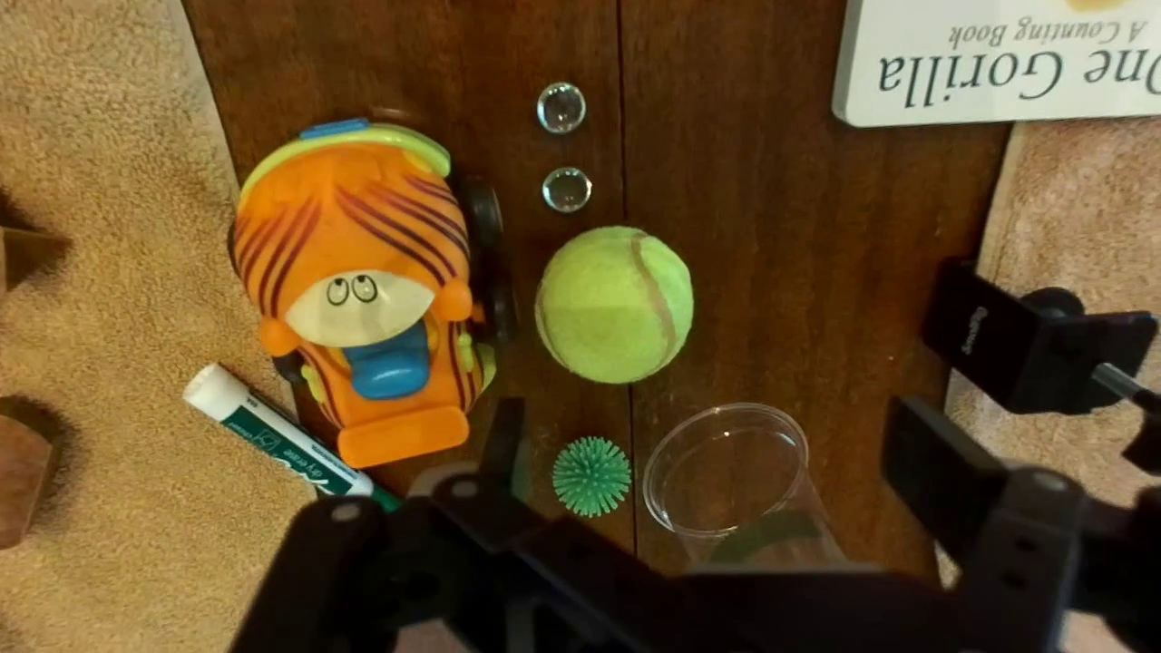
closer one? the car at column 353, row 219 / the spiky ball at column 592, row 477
the car
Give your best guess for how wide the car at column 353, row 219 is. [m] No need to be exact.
~0.10 metres
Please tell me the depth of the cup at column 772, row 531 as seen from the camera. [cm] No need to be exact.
~30 centimetres
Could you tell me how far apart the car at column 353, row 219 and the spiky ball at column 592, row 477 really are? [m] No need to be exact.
~0.17 metres
